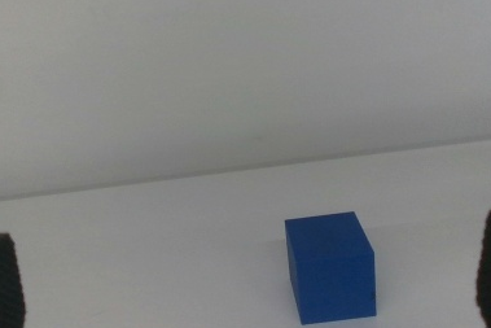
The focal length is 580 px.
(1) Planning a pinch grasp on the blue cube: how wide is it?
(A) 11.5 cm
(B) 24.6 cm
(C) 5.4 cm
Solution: C
